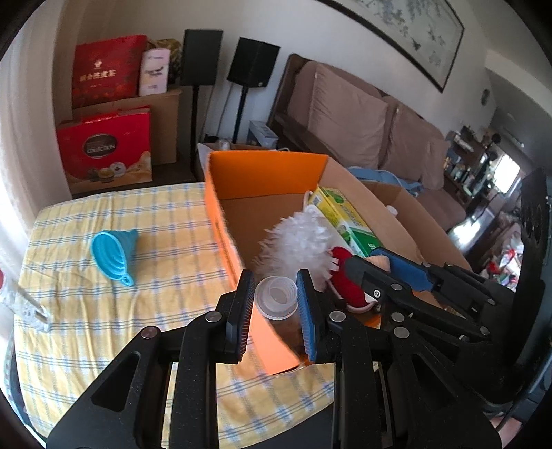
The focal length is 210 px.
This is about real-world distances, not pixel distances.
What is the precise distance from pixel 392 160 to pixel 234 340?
4.865ft

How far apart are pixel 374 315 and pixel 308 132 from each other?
30.88 inches

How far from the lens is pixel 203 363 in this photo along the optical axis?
5.3 centimetres

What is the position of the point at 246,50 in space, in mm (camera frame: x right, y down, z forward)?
(-112, -706, 654)

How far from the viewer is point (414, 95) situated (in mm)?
1278

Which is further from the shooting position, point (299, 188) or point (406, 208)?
point (406, 208)

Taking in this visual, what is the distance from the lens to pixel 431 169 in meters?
1.405

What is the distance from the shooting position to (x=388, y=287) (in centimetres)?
10.7

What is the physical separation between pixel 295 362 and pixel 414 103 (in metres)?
2.056

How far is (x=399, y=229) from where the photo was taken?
0.297 m

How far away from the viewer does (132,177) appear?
21.88 inches

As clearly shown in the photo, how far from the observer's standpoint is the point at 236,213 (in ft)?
1.140

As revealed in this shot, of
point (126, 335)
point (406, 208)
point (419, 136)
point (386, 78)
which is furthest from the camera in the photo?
point (419, 136)

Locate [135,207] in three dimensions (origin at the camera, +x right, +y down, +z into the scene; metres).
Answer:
(-0.229, -0.026, 0.297)

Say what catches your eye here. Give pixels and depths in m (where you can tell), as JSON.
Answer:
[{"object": "clear plastic cup", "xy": [276, 298]}, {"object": "checked tablecloth", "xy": [138, 294], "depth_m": 0.208}]

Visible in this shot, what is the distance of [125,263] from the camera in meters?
0.196

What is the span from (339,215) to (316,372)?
234mm

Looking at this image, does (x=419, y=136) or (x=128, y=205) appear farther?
(x=419, y=136)
